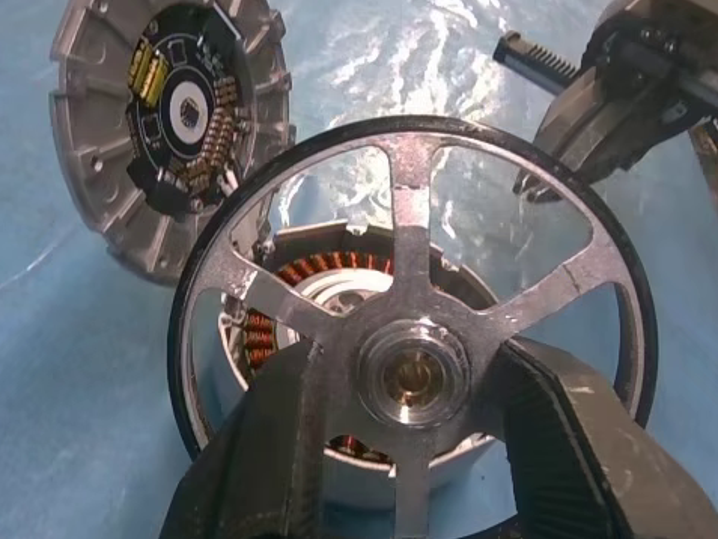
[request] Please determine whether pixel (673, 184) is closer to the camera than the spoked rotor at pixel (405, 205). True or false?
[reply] false
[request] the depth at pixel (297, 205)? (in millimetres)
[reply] 252 millimetres
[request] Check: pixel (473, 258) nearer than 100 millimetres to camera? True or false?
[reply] false
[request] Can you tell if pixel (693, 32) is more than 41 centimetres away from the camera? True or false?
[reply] false
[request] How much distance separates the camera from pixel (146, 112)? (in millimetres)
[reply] 136 millimetres
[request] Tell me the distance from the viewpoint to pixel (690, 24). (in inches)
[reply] 8.7 inches
